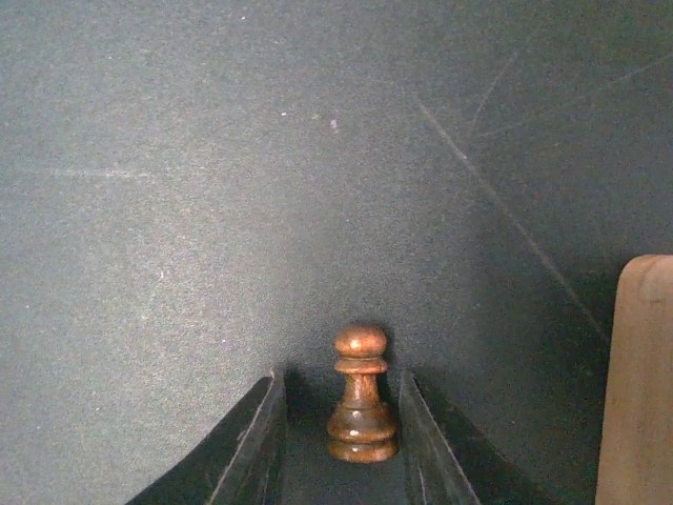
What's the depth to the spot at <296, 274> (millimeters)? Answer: 96
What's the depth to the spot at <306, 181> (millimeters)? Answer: 96
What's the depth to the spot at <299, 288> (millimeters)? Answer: 96
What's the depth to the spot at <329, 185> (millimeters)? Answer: 95
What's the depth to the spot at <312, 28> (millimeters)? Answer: 94
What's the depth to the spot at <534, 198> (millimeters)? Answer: 95
